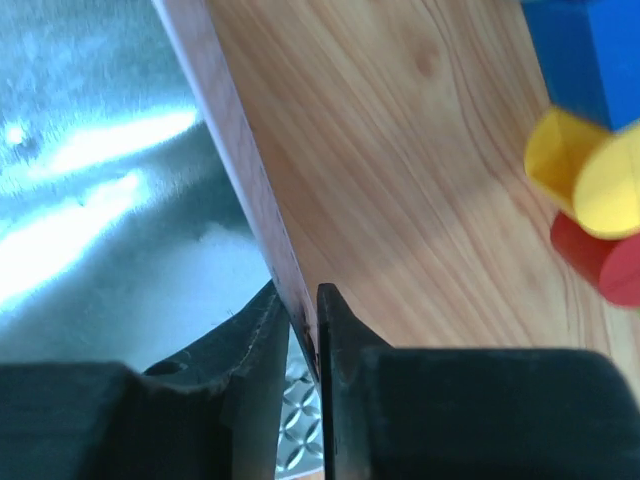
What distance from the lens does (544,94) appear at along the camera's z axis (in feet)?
0.474

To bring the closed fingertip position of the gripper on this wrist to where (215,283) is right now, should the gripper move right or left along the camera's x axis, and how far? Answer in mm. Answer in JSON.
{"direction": "left", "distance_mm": 35}

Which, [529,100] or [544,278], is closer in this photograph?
[529,100]

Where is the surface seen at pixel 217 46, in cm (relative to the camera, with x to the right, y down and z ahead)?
(-3.0, -5.6, 12.3)

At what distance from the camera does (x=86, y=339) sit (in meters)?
0.175

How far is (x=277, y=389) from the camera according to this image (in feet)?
0.397

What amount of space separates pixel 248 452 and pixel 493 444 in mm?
57

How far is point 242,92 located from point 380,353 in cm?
11.7

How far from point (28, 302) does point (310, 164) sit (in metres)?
0.120

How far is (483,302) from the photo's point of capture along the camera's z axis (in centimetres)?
19.2

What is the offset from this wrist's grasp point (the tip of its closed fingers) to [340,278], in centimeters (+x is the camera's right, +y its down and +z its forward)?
(1.5, -0.1, 2.6)

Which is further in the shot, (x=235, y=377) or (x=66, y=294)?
(x=66, y=294)

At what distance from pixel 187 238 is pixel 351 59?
0.084 meters

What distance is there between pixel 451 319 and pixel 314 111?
0.114 metres

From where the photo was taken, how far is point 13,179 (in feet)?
0.453

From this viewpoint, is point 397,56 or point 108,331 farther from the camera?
point 108,331

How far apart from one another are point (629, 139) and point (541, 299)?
0.093 meters

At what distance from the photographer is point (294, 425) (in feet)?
0.643

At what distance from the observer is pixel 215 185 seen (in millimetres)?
148

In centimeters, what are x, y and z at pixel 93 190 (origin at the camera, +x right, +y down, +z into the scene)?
(-7.6, -1.7, 14.4)

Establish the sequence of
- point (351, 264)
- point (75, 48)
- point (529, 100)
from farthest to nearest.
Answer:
point (351, 264) > point (529, 100) > point (75, 48)

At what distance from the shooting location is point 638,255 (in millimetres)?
145

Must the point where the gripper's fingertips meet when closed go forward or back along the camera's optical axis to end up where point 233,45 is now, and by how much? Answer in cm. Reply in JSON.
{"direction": "back", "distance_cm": 2.3}

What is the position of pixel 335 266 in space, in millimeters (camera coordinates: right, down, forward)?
(6, 11, 172)

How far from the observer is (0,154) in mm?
133

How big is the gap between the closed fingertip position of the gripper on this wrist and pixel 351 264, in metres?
0.031

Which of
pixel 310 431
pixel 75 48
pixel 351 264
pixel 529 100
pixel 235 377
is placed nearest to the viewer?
pixel 235 377
